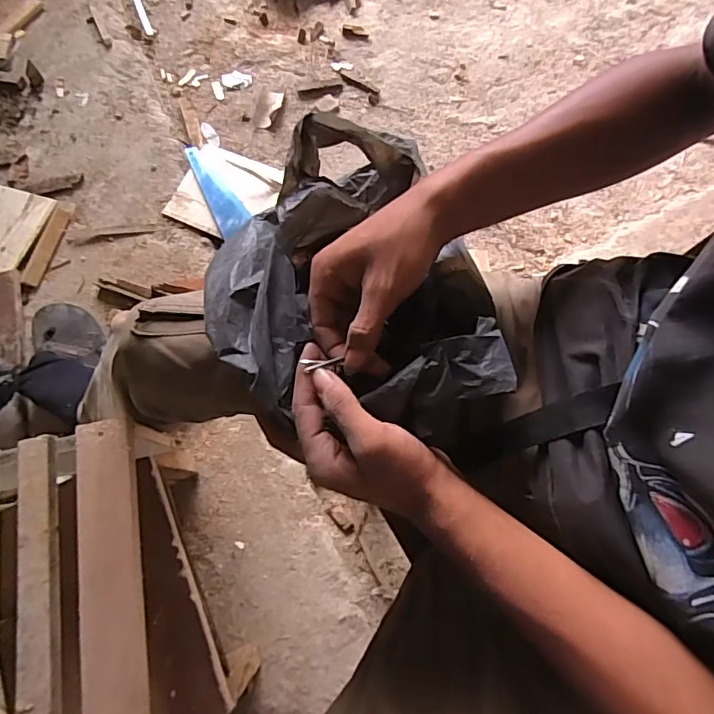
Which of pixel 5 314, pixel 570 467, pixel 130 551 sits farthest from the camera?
pixel 5 314

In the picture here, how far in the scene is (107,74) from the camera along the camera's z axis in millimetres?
1113

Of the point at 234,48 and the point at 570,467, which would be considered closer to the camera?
the point at 570,467

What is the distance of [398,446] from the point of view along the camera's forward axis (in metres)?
0.327

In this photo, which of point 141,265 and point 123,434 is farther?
point 141,265

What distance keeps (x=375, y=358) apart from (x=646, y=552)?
199mm

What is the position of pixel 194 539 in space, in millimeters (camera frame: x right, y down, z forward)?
(-262, 288, 874)

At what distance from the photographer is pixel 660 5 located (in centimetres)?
123.2

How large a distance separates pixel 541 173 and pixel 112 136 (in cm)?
103.4

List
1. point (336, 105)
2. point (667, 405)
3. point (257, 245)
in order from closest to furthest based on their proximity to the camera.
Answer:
point (667, 405), point (257, 245), point (336, 105)

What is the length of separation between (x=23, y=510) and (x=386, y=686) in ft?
1.200

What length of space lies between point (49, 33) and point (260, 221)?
1.119 meters

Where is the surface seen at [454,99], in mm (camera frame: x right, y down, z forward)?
(232, -613, 1160)

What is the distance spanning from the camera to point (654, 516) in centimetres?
31.9

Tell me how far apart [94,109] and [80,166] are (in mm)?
152

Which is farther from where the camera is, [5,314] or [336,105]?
[336,105]

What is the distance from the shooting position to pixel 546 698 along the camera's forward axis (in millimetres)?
374

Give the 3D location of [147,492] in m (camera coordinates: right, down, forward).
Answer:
(-0.263, 0.165, 0.673)

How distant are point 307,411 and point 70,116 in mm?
1099

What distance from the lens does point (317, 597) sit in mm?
852

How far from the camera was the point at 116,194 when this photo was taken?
1037 mm

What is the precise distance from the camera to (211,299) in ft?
1.358

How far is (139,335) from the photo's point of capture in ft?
1.562
